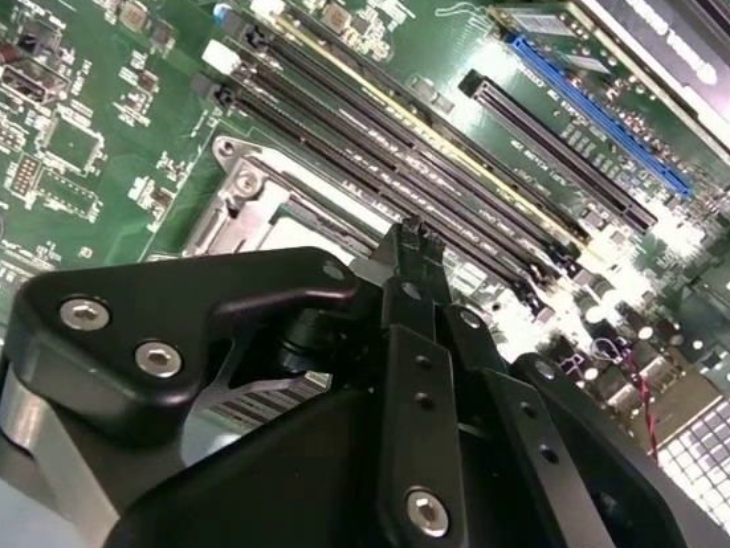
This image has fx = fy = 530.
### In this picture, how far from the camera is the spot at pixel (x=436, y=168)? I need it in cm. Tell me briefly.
Roughly 19 centimetres from the viewpoint.

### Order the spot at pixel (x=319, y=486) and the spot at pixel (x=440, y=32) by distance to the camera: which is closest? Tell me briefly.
The spot at pixel (x=319, y=486) is nearer the lens.

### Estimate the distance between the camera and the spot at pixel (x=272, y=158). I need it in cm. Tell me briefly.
I'd estimate 19 centimetres.

